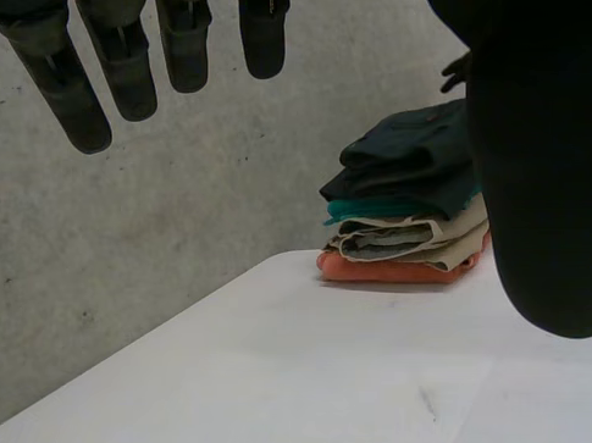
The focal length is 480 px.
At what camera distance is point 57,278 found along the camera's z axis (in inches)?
26.26

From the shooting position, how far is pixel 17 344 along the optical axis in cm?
61.6

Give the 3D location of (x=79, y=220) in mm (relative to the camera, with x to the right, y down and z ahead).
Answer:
(-321, -2, 700)

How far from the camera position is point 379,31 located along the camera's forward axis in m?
1.461

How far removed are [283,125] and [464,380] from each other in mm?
776

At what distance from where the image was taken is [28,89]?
662 millimetres

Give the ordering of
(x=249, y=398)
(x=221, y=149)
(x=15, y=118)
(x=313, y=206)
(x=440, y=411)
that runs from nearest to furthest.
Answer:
(x=440, y=411)
(x=249, y=398)
(x=15, y=118)
(x=221, y=149)
(x=313, y=206)

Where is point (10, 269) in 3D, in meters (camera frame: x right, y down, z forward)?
(-0.381, 0.063, 0.618)

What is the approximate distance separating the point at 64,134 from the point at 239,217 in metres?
0.368

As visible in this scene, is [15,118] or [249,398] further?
[15,118]

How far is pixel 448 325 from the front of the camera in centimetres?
52.1

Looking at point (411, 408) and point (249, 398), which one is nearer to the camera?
point (411, 408)

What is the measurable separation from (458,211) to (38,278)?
0.565 meters

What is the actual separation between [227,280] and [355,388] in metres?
0.508

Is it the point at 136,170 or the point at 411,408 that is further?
the point at 136,170

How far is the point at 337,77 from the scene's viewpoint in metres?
1.275

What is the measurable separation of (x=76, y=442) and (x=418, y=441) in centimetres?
36.0

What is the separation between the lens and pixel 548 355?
42.2 cm

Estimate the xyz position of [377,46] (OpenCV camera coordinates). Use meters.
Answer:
(0.238, -0.511, 1.448)

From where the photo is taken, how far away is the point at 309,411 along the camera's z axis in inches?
17.09

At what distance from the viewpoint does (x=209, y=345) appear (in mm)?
643

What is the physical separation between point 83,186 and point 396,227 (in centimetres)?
46.0

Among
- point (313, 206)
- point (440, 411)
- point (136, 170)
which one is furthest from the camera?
point (313, 206)
